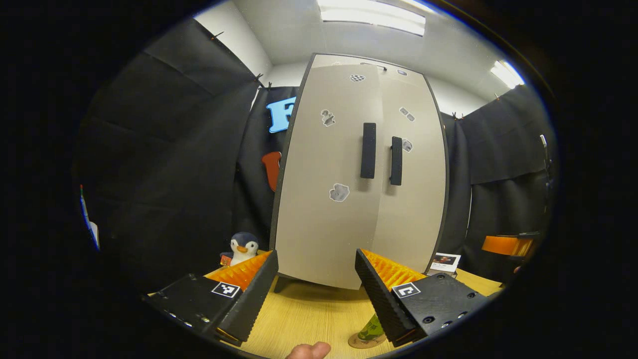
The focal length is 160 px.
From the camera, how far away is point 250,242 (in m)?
0.524

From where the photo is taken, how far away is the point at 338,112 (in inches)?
15.54

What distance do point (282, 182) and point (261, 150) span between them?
67.9cm

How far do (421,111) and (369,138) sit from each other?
0.950 ft

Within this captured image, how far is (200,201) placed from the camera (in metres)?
0.616

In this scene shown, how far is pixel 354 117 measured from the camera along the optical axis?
37.7 centimetres

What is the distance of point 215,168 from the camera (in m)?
0.722

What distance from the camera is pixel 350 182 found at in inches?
13.83

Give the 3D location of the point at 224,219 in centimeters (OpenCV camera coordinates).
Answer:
(-54.8, 24.7, 78.4)

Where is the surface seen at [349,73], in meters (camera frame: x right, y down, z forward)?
(0.104, -0.416, 0.415)

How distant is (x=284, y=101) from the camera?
1.011 meters

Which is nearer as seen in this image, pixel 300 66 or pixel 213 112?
pixel 213 112

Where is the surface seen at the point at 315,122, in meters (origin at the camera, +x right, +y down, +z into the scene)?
(-0.008, -0.184, 0.410)

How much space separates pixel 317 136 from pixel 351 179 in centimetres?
15.5

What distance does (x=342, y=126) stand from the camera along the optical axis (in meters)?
0.383

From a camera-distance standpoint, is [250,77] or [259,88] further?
[259,88]

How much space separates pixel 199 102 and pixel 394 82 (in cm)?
87.2

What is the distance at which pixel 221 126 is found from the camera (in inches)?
28.53

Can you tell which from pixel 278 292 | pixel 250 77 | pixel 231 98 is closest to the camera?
pixel 278 292

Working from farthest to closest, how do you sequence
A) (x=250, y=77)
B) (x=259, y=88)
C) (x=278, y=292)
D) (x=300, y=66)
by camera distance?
1. (x=300, y=66)
2. (x=259, y=88)
3. (x=250, y=77)
4. (x=278, y=292)

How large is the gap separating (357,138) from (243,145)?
843mm

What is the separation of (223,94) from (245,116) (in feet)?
0.933

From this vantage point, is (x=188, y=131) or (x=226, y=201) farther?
(x=226, y=201)
